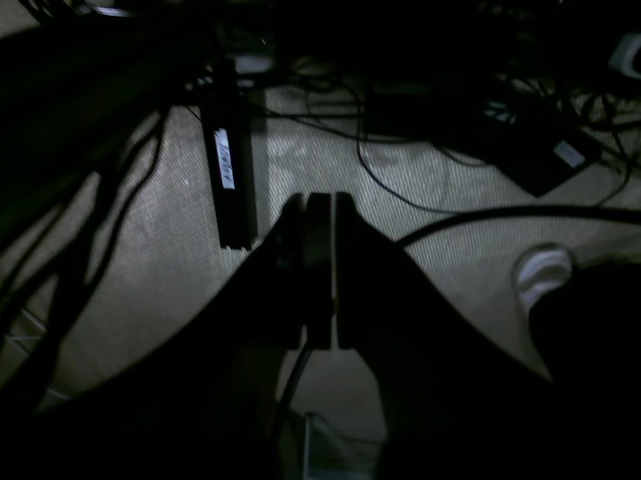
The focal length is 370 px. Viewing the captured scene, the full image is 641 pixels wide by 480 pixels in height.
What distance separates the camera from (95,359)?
1.013m

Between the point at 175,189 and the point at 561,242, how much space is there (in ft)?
2.450

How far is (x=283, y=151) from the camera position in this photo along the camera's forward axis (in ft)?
2.068

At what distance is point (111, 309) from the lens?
885mm

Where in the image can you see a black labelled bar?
(228, 181)

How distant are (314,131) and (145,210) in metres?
0.354

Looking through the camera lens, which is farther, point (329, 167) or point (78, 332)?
point (78, 332)

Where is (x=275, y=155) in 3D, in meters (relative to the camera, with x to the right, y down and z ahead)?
(-0.076, -0.145, 0.636)

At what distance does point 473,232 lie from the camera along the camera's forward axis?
696 mm

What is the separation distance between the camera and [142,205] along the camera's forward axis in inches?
27.71

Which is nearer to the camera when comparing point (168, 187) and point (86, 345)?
point (168, 187)

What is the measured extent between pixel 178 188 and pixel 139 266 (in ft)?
0.743

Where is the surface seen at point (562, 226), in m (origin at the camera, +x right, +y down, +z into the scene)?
(0.470, -0.027, 0.672)

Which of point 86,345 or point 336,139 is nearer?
point 336,139

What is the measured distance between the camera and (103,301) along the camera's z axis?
0.871 metres

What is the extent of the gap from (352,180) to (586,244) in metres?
0.490

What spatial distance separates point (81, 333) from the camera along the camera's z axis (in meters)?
0.944

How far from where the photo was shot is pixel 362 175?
647 mm
